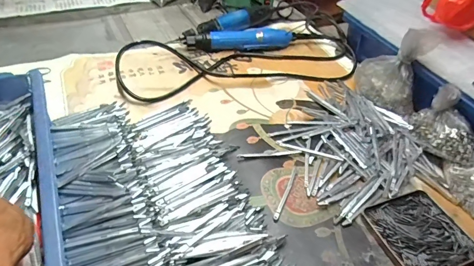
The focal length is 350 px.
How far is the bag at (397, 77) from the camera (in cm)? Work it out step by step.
Edge pixels: (426, 28), (393, 111)
Physical size across the view ≈ 13.9 cm
Apparent size = √((426 - 393)² + (111 - 28)²) = 89 px
Depth = focal length × physical size / apparent size = 350 × 13.9 / 89 = 54.7 cm
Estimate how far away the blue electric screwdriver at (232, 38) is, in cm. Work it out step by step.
Edge pixels: (185, 43), (293, 36)
Physical size across the view ≈ 20.9 cm
Apparent size = √((293 - 185)² + (43 - 36)²) = 108 px
Depth = focal length × physical size / apparent size = 350 × 20.9 / 108 = 67.7 cm
